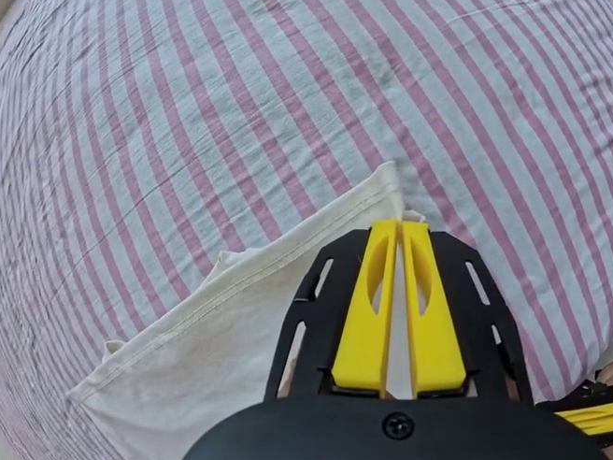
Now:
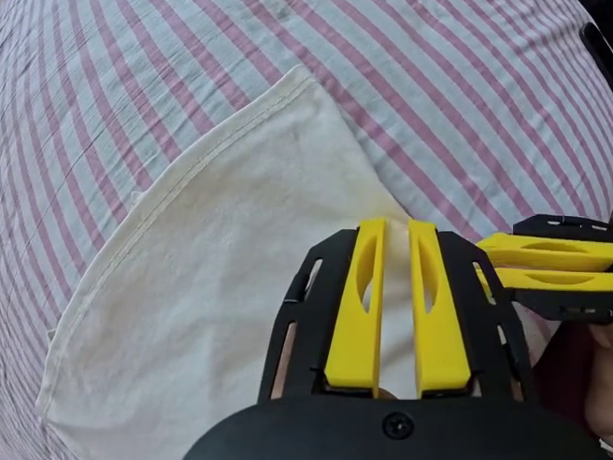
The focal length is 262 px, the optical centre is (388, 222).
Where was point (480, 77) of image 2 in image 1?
[559, 179]
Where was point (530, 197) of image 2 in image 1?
[572, 296]
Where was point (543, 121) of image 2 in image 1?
[602, 225]
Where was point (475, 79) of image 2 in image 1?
[554, 181]
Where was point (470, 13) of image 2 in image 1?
[563, 105]
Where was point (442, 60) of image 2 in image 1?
[529, 159]
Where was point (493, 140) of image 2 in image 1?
[555, 244]
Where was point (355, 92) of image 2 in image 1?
[448, 187]
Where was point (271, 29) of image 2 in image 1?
[373, 98]
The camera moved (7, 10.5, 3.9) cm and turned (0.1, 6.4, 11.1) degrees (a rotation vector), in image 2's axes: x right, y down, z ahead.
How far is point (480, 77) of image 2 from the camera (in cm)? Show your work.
Same point in image 1: (559, 179)
Lens distortion: too large to triangulate
Depth by eye ~ 34.3 cm
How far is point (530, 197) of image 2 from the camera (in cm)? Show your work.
Same point in image 1: (572, 296)
Lens distortion: too large to triangulate
Depth by eye ~ 36.3 cm
